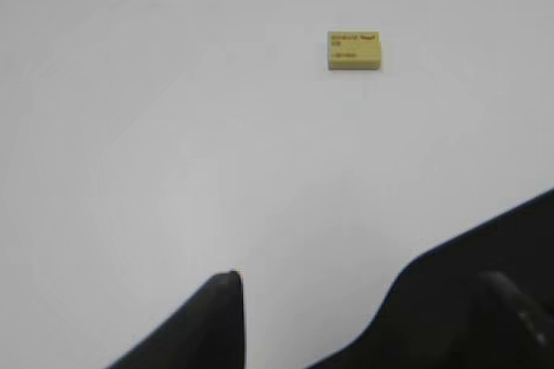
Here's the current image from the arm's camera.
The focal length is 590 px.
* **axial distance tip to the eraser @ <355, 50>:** 0.254 metres
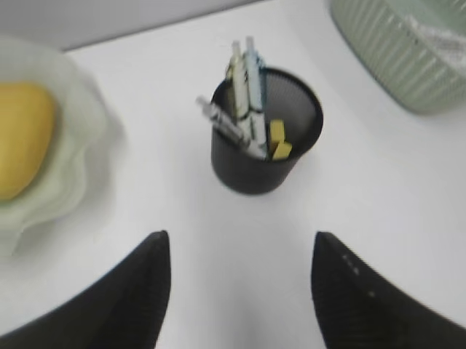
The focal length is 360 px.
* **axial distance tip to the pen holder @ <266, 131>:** 0.215 metres
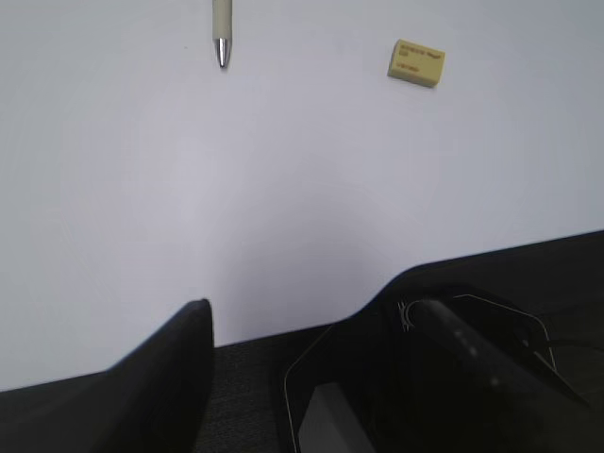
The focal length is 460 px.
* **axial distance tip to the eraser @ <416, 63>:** 0.211 metres
